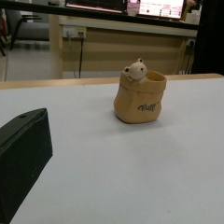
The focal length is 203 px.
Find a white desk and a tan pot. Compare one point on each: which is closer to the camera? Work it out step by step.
White desk: pixel (142, 186), depth ≈ 22.7 cm
Tan pot: pixel (140, 100), depth ≈ 32.4 cm
Compare the depths: 22.7 < 32.4
Closer to the camera: white desk
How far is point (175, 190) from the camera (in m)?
0.227
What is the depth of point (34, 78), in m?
2.306
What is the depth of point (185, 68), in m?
2.114
